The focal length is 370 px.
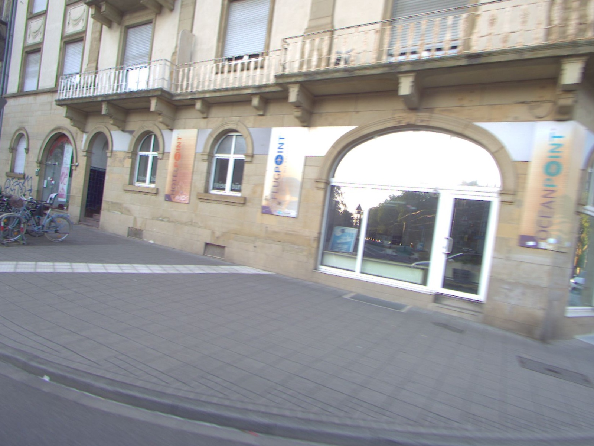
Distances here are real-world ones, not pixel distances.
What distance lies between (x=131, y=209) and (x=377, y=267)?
8.58 metres

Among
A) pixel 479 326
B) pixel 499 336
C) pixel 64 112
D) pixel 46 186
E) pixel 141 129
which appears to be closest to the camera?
pixel 499 336

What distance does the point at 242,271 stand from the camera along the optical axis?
9.01 metres

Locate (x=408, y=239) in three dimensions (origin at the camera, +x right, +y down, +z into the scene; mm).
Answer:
(3972, 591, 13352)

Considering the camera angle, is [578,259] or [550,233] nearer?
[550,233]

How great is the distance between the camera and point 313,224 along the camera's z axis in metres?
8.99

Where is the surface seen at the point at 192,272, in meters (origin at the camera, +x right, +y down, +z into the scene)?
(-2.37, 1.07, 8.16)

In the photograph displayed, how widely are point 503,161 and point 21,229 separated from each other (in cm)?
1092

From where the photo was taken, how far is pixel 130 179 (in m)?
12.7

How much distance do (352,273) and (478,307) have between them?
2681 mm

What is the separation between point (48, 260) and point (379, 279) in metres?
7.16

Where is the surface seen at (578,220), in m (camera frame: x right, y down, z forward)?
(5.28, -0.03, 7.17)

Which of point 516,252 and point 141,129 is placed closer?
point 516,252

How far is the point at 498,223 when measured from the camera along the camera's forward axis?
7.14 m

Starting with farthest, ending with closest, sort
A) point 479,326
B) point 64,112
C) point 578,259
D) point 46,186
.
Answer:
point 46,186 > point 64,112 > point 578,259 > point 479,326

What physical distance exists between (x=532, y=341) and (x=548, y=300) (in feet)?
2.57

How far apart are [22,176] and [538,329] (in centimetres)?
1986

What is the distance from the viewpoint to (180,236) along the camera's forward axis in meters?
11.2

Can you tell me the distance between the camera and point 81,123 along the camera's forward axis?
46.0 feet

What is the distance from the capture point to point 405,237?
13.4m

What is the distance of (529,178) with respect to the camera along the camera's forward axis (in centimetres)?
694

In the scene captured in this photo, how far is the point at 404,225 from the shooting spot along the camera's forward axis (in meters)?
13.5

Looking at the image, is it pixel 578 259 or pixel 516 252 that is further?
pixel 578 259
